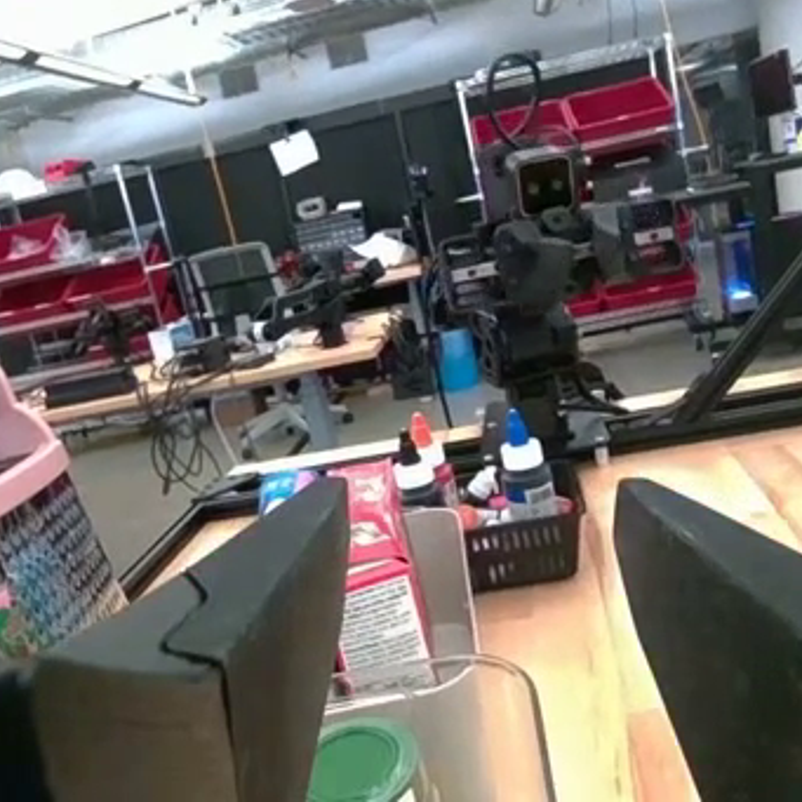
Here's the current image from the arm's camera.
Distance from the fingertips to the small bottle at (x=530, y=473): 42.1 cm.
